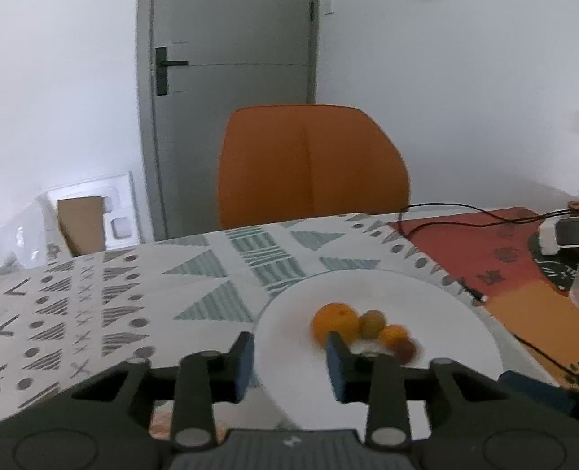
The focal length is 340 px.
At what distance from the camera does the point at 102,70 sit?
4.063ft

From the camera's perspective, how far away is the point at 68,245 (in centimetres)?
140.4

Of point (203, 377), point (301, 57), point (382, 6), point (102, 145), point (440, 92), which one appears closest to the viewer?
point (203, 377)

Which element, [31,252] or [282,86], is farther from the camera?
[282,86]

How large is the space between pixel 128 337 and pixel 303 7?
1.765 metres

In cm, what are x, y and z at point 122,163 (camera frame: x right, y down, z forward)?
(-81.1, -36.4, 146.4)

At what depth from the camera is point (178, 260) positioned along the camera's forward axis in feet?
1.367

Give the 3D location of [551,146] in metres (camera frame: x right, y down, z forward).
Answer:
(0.645, -0.235, 0.618)

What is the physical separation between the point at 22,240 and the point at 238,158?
1254mm

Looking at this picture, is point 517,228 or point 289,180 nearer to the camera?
point 517,228

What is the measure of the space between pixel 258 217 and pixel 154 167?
3.494 feet

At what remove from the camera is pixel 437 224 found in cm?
56.2

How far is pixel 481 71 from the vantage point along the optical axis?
76.3 cm

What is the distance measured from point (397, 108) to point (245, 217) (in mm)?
811

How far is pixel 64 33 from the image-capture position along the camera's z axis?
1.073 metres

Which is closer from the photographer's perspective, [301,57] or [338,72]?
[338,72]

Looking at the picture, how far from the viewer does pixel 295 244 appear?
1.510ft

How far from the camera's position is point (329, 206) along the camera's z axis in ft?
2.673

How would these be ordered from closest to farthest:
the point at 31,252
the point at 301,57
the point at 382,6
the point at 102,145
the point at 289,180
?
the point at 289,180, the point at 382,6, the point at 31,252, the point at 102,145, the point at 301,57

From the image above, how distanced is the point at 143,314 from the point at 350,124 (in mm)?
683

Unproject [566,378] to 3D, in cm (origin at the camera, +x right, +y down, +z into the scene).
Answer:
(29.7, 14.5, 23.8)

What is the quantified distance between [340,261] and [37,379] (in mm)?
373

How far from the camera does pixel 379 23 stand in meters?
1.111
